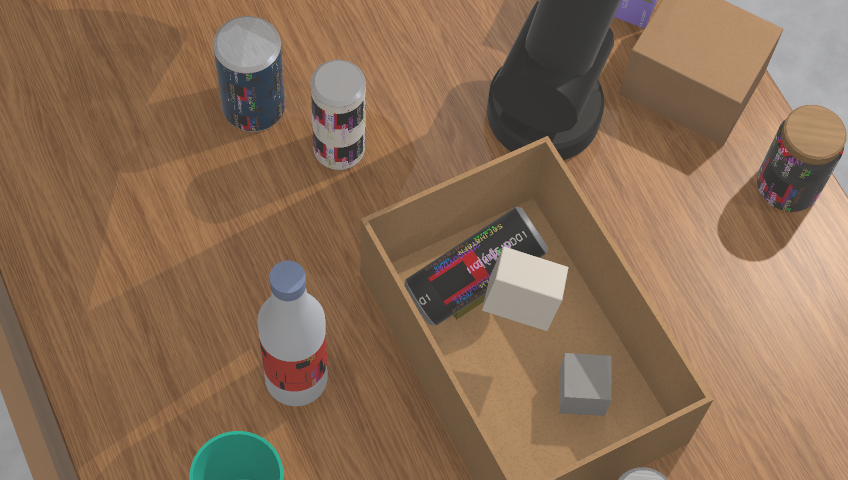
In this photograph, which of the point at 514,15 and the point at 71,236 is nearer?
the point at 71,236

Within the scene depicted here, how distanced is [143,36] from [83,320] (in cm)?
33.1

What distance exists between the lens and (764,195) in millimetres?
1644

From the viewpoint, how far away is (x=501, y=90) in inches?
62.51

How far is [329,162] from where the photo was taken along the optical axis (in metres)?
1.634

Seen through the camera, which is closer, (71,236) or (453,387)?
(453,387)

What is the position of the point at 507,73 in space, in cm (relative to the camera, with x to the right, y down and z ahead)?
(8.1, -16.2, 156.1)

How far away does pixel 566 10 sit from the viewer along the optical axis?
4.772 feet

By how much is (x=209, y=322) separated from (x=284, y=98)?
25.2cm

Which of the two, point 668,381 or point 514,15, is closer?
point 668,381

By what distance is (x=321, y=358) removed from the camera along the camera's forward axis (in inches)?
57.73

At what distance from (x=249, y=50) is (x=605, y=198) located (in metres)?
0.392

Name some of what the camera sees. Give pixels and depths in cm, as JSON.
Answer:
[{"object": "can", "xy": [250, 73], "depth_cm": 156.0}, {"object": "bottle", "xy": [292, 338], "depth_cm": 140.0}]

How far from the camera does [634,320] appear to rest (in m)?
1.516

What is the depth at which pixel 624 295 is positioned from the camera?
151.2 cm

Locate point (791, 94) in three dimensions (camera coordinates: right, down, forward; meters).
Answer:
(0.608, -0.241, 2.663)

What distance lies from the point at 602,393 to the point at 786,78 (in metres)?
1.317

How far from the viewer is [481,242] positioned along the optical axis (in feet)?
4.939
